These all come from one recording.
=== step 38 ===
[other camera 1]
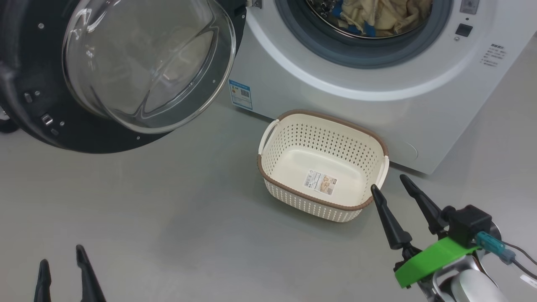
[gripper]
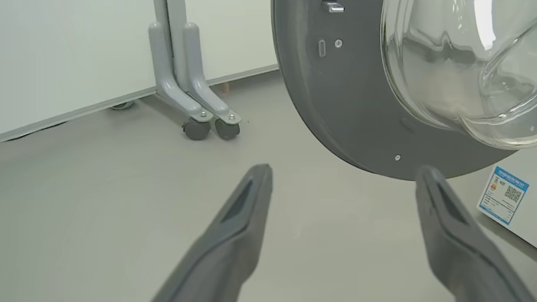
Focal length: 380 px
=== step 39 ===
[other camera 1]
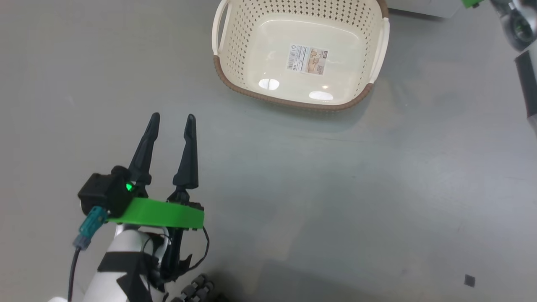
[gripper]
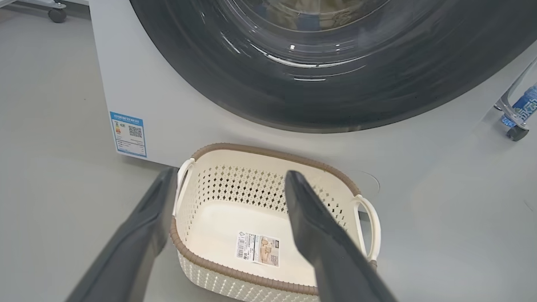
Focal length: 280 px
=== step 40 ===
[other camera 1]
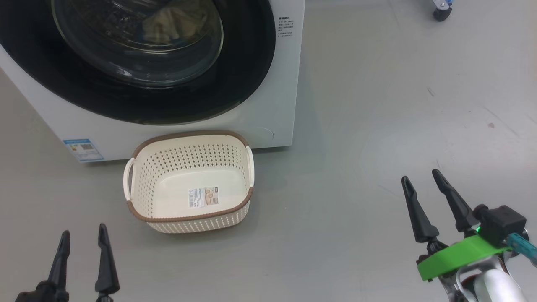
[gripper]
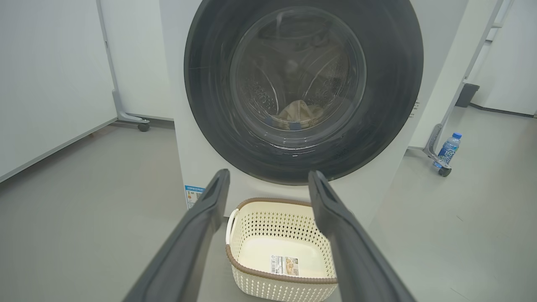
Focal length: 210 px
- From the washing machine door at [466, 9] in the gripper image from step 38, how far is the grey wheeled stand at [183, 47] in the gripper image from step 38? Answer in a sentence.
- I get 83.8 cm.
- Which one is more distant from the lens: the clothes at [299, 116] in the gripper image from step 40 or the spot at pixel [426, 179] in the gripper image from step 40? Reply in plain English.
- The spot at pixel [426, 179] in the gripper image from step 40, I'd say.
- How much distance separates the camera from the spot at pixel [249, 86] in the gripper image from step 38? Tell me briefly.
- Estimated at 121.1 cm.
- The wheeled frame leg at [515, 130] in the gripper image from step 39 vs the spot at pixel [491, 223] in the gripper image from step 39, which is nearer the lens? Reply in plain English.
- The spot at pixel [491, 223] in the gripper image from step 39, by the look of it.
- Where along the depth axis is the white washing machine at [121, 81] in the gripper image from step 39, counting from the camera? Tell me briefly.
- About 42.5 cm from the camera.
